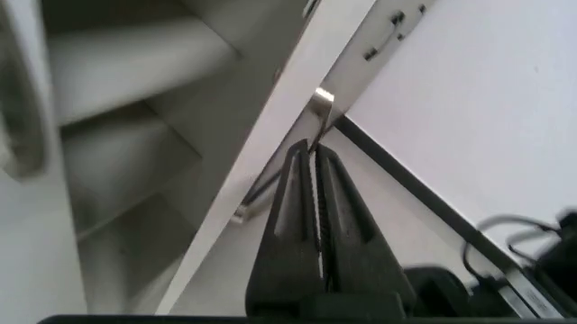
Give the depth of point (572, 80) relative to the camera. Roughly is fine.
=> 75cm
